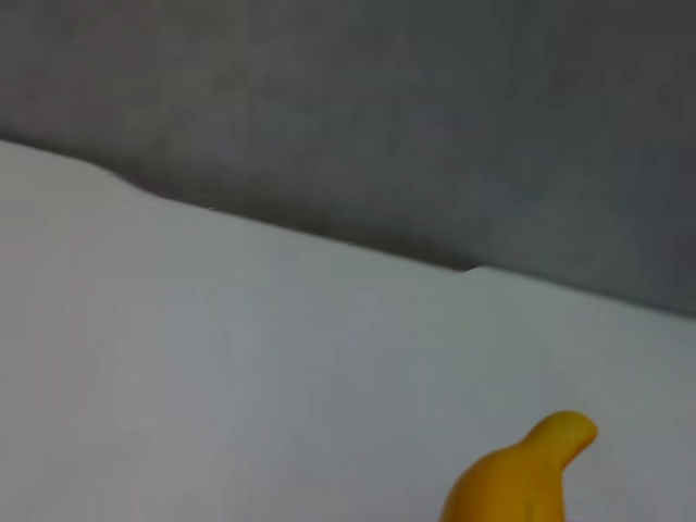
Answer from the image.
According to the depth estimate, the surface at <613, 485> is 49.3 centimetres from the camera.
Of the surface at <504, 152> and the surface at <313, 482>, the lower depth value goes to the surface at <313, 482>.
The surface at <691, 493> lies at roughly 53.4 centimetres from the camera.
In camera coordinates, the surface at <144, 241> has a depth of 46.7 centimetres.
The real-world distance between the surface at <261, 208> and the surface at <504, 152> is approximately 23.6 centimetres.
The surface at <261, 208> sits 61.1 centimetres from the camera.
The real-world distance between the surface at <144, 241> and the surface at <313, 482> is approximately 20.7 centimetres.
